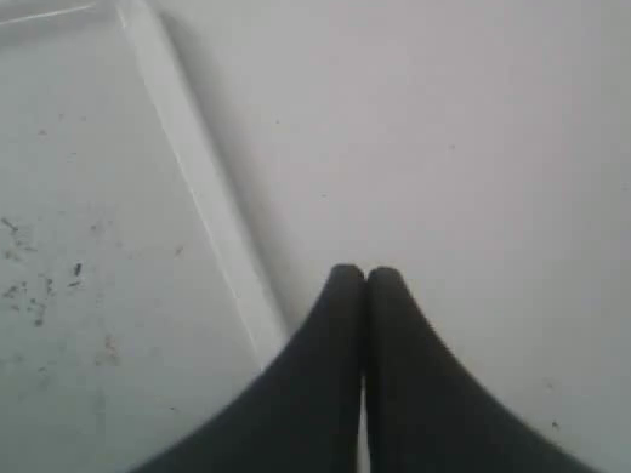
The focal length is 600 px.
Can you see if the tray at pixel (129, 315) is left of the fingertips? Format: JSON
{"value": true}
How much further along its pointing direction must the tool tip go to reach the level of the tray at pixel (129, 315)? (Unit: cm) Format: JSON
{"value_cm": 13.8}
